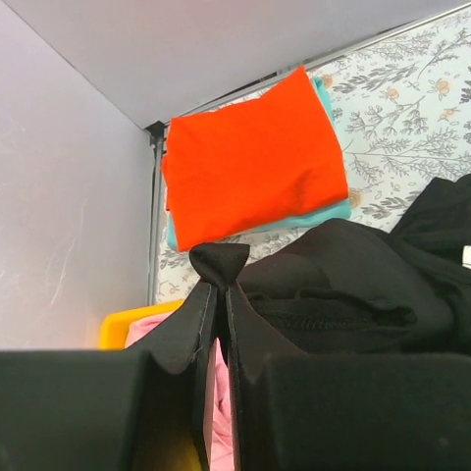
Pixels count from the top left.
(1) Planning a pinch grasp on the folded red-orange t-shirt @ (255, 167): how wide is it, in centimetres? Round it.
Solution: Looks like 22 centimetres.
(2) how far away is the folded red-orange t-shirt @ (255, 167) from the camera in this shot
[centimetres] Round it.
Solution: Its depth is about 47 centimetres.
